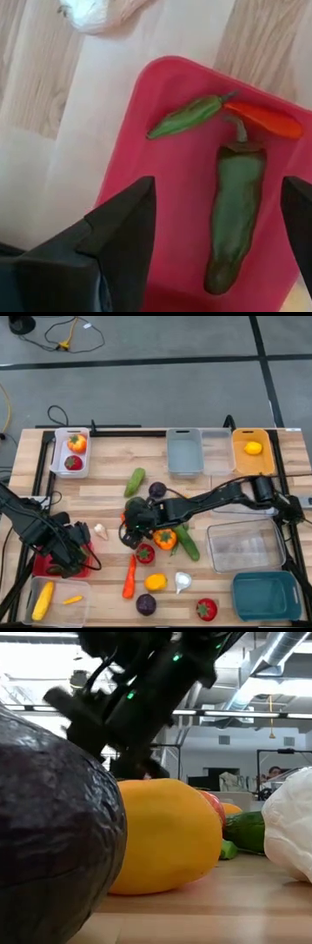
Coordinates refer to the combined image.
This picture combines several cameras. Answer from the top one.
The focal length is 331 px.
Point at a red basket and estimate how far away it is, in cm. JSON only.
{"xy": [177, 92], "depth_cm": 23.0}
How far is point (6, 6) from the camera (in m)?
0.221
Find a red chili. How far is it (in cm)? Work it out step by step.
Position in the image: (264, 119)
Endpoints: (223, 107), (303, 132)
Size in the image = √((303 - 223)² + (132 - 107)²) = 84 px
Physical size ≈ 5.8 cm
Distance from the camera = focal length · physical size / size in the image = 331 · 5.8 / 84 = 22.9 cm
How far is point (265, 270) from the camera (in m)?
0.219
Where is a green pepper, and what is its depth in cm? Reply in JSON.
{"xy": [235, 215], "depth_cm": 21.7}
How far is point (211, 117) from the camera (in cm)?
23.4
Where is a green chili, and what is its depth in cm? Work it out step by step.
Position in the image: (184, 116)
Endpoints: (150, 138), (231, 92)
Size in the image = √((231 - 150)² + (138 - 92)²) = 93 px
Physical size ≈ 6.3 cm
Distance from the camera = focal length · physical size / size in the image = 331 · 6.3 / 93 = 22.4 cm
